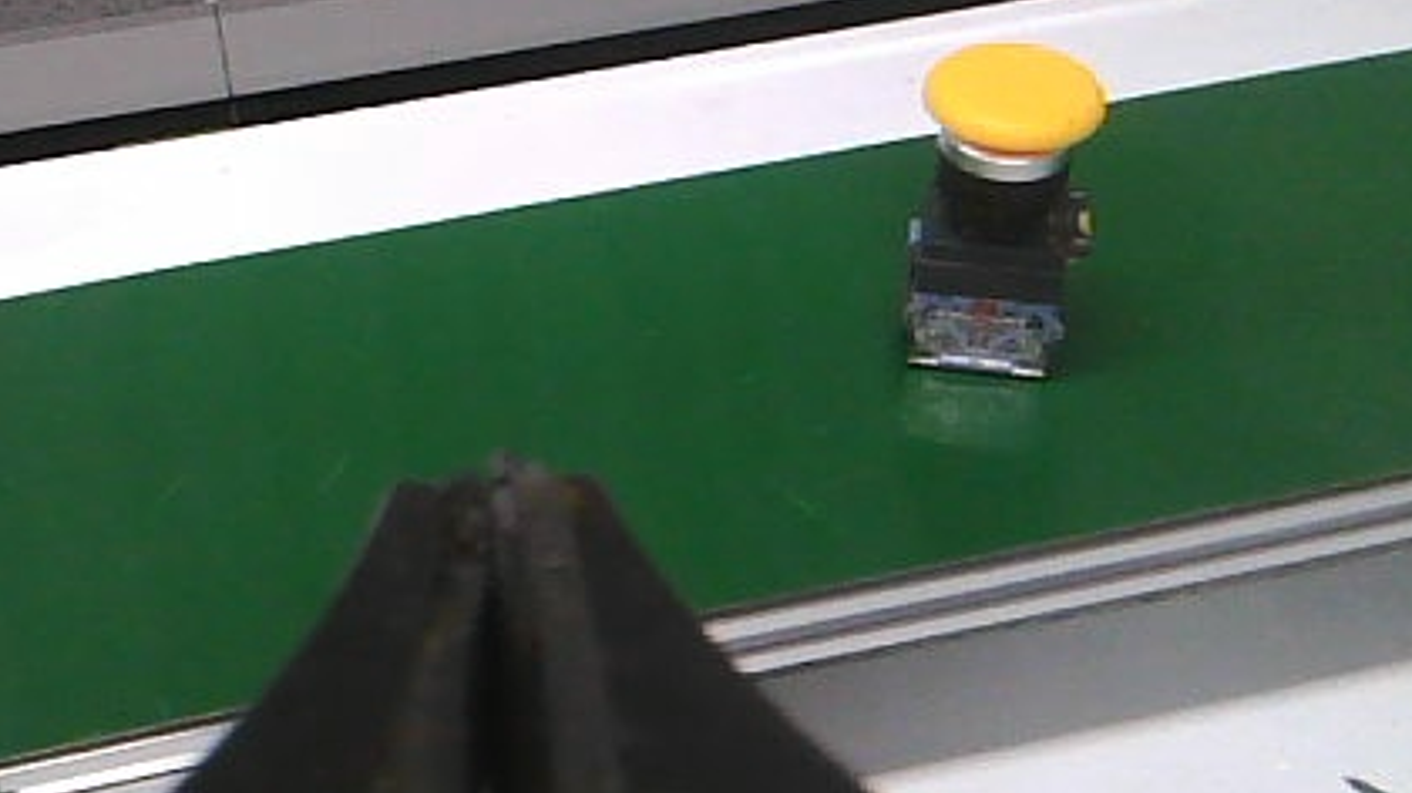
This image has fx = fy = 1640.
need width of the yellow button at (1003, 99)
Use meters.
0.038 m or so.
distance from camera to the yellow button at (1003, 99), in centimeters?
37.2 cm, roughly.
